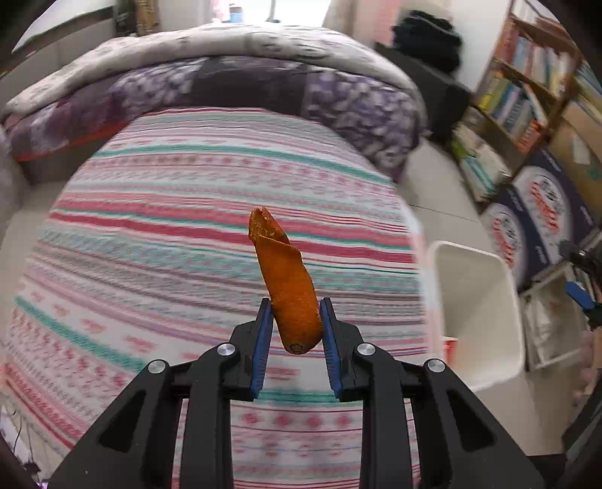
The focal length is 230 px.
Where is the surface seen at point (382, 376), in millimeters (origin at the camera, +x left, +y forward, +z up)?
(-27, 61, -40)

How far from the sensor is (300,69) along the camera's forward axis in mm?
397

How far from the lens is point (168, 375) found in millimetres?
61

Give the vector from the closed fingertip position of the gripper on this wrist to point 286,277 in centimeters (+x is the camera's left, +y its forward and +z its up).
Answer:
(0.5, -1.2, 2.1)

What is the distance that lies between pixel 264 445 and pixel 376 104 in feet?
1.980

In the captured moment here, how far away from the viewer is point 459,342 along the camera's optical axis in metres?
0.389

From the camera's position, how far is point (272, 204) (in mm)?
290

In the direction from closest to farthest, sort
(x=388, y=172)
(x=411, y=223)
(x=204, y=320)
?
(x=204, y=320) < (x=411, y=223) < (x=388, y=172)

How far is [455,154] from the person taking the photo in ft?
3.126

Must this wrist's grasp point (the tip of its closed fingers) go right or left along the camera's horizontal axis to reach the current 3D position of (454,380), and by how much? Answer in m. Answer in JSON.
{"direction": "right", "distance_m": 0.052}

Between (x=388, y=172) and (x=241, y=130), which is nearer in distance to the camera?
(x=241, y=130)

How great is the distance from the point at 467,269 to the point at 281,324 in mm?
386

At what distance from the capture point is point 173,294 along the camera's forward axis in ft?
0.706

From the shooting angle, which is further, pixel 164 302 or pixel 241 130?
pixel 241 130

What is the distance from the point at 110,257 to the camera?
220mm

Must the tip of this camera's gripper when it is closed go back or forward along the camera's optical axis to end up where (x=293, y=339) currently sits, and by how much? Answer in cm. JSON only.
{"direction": "back", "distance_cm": 2.3}

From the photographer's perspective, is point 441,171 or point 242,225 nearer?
point 242,225

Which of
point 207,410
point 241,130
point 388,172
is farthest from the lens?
point 388,172

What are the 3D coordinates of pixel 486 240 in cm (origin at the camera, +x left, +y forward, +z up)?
(-78.6, 72.1, 3.6)

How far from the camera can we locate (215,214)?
0.272 meters

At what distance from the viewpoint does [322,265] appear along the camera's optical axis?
256 mm

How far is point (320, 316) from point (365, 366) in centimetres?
4.3

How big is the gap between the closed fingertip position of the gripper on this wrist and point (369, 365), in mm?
67

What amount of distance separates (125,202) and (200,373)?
31.3 centimetres

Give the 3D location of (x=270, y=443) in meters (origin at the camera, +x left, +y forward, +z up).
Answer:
(0.024, 0.154, -0.176)

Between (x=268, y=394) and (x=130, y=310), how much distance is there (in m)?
0.167

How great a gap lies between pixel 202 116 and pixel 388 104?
0.404m
